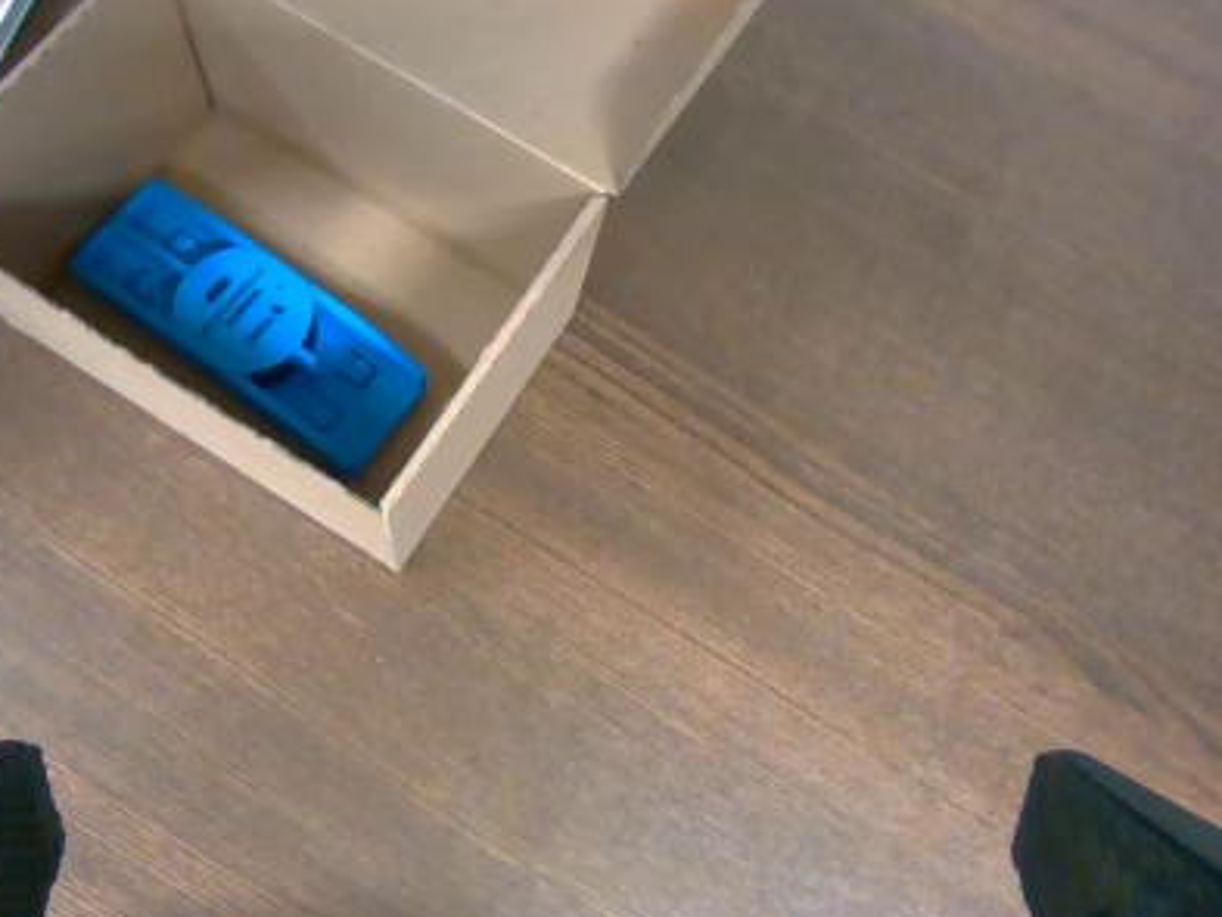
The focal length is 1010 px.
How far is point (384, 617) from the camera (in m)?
0.392
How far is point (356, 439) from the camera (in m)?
0.398
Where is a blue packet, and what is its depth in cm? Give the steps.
Position in the image: (166, 259)
Opposite edges: (111, 216), (396, 428)
Span in the image = sqrt((396 - 111)^2 + (428 - 216)^2) = 355 px
Real span ≈ 14.5 cm
Depth = focal length * real span / span in the image = 1010 * 14.5 / 355 = 41.3 cm
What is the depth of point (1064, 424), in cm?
44.6
